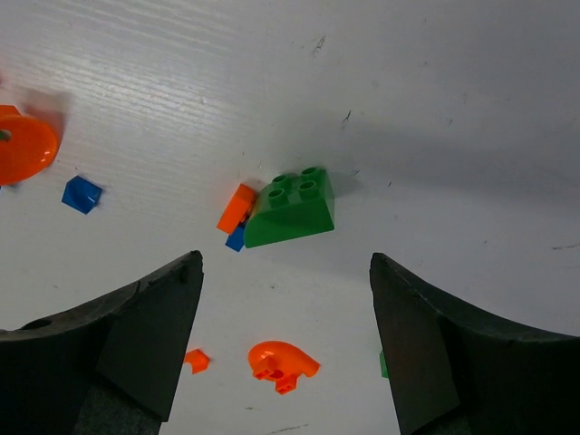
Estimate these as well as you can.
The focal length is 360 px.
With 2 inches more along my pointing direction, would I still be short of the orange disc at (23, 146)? yes
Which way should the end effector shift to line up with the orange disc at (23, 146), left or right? left
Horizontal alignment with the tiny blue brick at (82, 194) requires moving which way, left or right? left
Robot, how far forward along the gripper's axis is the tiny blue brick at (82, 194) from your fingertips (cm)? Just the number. 6.0
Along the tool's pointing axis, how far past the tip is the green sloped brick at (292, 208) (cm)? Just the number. 3.0
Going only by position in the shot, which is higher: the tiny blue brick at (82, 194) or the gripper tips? the tiny blue brick at (82, 194)
